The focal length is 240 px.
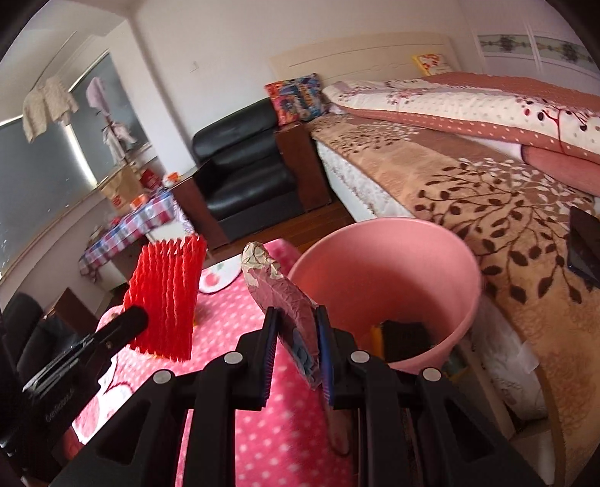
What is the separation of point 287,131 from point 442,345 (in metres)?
1.292

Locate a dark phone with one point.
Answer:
(586, 251)

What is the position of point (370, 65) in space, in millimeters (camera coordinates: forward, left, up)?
(1462, -577, 1462)

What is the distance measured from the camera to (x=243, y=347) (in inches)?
3.39

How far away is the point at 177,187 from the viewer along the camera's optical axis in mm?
1303

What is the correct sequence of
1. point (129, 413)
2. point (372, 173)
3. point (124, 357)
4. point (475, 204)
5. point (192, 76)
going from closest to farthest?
point (129, 413) → point (475, 204) → point (124, 357) → point (372, 173) → point (192, 76)

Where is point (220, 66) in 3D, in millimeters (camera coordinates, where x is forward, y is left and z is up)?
(1460, 648, 1477)

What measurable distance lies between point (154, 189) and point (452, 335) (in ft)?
7.556

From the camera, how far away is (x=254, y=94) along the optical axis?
5.334ft

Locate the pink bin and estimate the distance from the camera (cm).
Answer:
(380, 247), 33.1 cm

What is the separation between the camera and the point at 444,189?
13.98 inches

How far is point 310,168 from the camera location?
4.413 ft

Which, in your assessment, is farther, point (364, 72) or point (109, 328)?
point (364, 72)

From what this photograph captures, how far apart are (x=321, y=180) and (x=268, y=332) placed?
137.5 centimetres

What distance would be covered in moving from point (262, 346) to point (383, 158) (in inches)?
23.17

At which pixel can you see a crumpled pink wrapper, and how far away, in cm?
(280,296), 11.4 cm

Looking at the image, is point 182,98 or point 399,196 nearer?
point 399,196

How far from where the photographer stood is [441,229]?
0.259 metres

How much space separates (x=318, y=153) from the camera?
1344 mm

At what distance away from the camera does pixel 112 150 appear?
4.756ft
